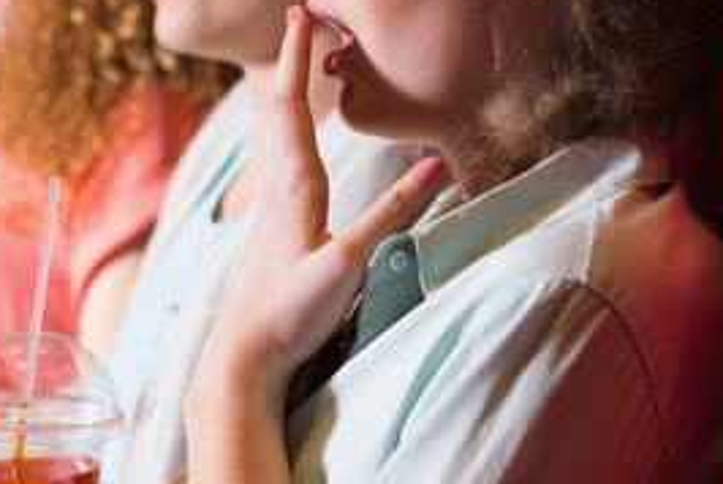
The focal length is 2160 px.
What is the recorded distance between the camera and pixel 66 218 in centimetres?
205

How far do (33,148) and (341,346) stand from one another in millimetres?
882

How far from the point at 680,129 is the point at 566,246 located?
0.47ft

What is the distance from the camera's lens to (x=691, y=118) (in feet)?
3.92

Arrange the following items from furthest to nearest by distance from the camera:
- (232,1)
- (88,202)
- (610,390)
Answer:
(88,202)
(232,1)
(610,390)

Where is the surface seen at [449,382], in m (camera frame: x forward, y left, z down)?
(1.07, -0.04, 0.07)

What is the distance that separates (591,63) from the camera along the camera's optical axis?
1195 mm

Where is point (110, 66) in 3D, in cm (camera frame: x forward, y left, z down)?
(210, 24, -17)

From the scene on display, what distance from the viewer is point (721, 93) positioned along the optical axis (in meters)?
1.17

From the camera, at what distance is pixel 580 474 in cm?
105

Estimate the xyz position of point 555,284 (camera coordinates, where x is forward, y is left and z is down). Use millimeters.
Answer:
(1068, -96, 21)

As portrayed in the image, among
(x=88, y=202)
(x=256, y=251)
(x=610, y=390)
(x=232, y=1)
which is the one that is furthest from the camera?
(x=88, y=202)

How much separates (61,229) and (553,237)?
101cm

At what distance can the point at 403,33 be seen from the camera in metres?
1.21

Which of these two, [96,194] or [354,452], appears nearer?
[354,452]

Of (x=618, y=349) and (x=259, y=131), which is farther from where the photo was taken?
(x=259, y=131)

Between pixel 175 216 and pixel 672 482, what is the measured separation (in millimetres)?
800

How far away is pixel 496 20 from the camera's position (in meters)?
1.21

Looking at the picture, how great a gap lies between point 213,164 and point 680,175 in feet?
2.24

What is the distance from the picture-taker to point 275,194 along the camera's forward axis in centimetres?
129

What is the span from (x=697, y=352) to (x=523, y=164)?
0.61 feet

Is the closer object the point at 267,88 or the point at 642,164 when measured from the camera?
the point at 642,164

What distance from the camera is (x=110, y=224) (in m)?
2.01
